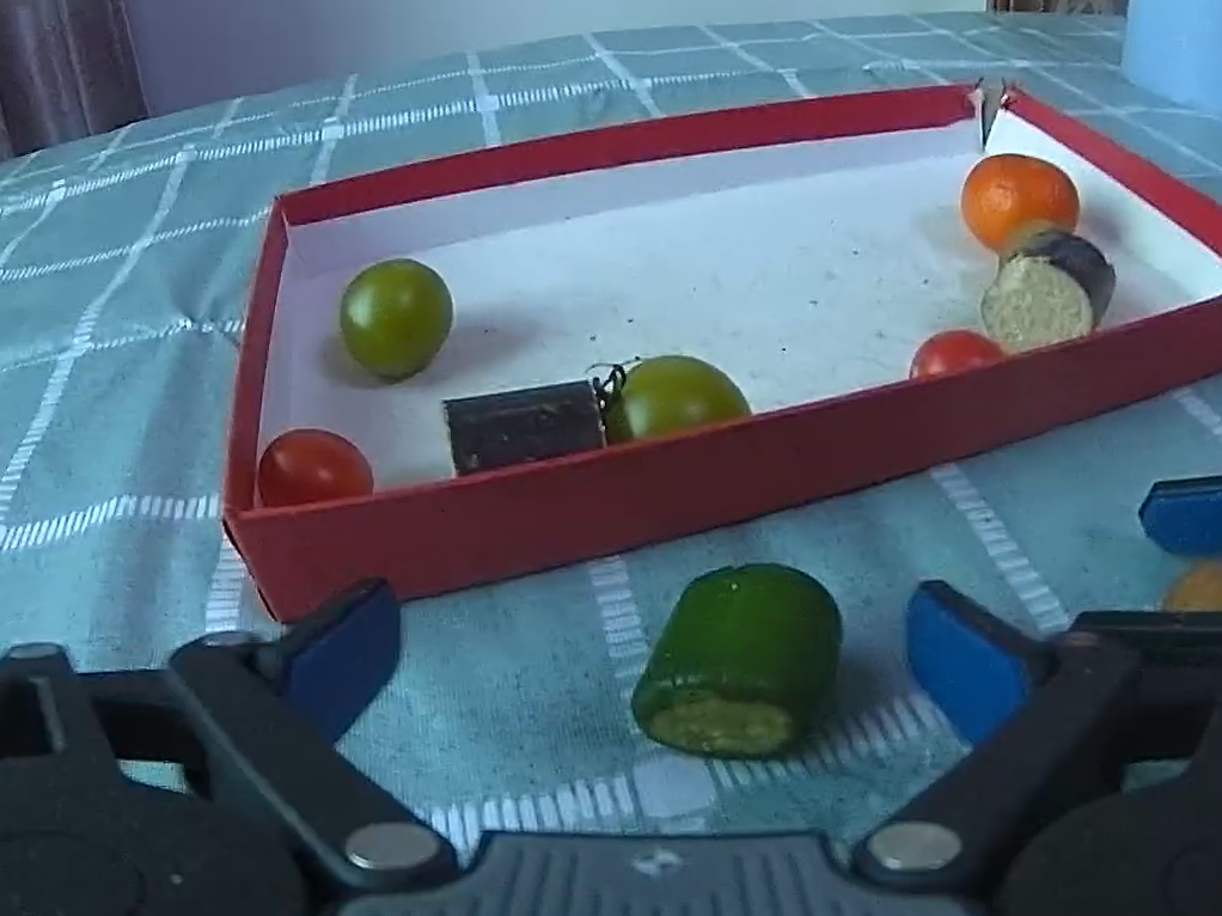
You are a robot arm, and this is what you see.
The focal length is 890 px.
Input: Calling sorted(objects, key=lambda o: o.y) on pixel coordinates with y pointing down, which is first, the red tomato at (305, 466) or the green tomato at (397, 311)?
Output: the green tomato
Input: In a 1x2 grid whose cells are indexed by increasing x, which cell contains the red tomato at (305, 466), column 0 or column 1?
Output: column 0
